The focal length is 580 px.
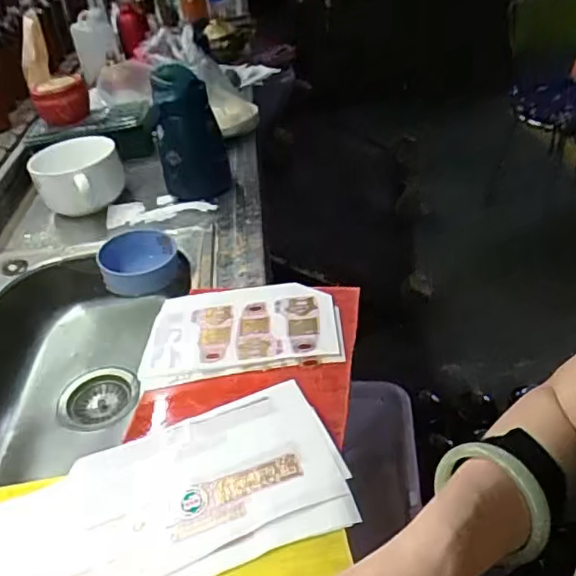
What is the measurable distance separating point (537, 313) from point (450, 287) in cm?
31.8

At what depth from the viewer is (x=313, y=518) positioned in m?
0.465

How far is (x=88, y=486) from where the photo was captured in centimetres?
51.1

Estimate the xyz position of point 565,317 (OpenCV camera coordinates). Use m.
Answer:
(0.910, 0.098, 1.901)

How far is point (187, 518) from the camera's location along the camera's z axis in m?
0.479

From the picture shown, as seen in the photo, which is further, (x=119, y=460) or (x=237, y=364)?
(x=237, y=364)

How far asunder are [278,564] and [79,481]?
0.656ft

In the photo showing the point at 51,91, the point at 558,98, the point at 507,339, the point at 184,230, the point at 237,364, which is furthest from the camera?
the point at 558,98

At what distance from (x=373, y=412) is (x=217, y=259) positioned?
0.566 meters

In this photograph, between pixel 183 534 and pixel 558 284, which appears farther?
pixel 558 284

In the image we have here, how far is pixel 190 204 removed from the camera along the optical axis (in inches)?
38.76

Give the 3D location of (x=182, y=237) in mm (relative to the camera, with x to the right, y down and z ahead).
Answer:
(-163, -77, 892)

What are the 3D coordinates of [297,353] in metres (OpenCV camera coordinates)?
(0.010, 0.071, 0.632)

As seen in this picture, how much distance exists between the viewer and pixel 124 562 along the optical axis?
45.5cm

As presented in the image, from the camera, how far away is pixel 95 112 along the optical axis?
1161mm

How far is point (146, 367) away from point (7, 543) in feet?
0.736

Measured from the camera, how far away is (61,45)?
1.695 m

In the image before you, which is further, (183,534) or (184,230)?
(184,230)

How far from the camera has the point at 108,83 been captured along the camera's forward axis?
1.487 meters

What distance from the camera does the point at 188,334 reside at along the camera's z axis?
67.6 centimetres

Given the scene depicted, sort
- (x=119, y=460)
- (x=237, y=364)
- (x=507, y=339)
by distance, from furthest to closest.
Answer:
(x=507, y=339) → (x=237, y=364) → (x=119, y=460)

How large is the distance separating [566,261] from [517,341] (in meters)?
0.336

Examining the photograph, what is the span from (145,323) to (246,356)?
10.48 inches
